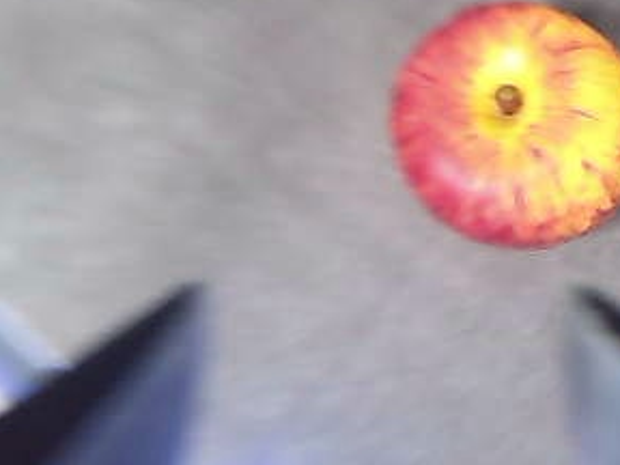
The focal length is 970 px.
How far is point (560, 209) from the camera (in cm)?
26.1
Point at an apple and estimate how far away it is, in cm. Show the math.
Location: (517, 125)
Edge pixels: (519, 3), (519, 246)
Size in pixels = 246 − 3 = 243 px
Physical size ≈ 6.8 cm
Depth = focal length × physical size ÷ size in pixels = 970 × 6.8 ÷ 243 = 27.1 cm
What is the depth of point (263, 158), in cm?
35.3
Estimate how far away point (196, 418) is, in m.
0.34
